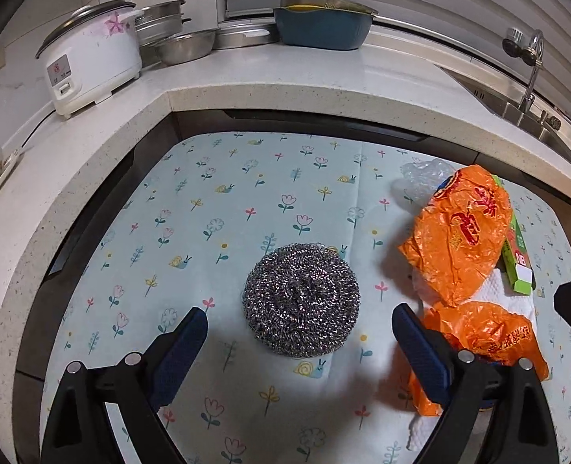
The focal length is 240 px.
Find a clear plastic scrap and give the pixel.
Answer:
(423, 174)

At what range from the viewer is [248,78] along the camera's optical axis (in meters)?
0.294

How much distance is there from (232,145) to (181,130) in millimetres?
129

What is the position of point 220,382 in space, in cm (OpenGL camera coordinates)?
(-4.6, -10.1, -13.7)

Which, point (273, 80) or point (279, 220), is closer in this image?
point (279, 220)

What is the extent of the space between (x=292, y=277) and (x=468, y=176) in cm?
17.1

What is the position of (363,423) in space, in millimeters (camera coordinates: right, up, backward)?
(49, -125, -115)

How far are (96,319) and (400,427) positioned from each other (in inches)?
10.33

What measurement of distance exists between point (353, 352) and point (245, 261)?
11.1cm

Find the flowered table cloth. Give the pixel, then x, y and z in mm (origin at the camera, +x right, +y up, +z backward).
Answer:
[258,203], at (-27, 28, -239)

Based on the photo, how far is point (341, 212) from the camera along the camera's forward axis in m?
0.226

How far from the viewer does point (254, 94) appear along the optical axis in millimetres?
290

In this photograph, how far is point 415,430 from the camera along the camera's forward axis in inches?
4.10

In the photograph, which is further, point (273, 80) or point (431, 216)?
point (273, 80)

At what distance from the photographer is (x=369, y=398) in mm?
126

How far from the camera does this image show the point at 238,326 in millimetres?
163

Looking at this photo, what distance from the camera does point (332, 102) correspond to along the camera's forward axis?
0.279 metres

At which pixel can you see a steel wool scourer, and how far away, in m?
[301, 297], 0.134 m

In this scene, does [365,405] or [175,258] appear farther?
[175,258]

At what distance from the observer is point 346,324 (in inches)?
5.17
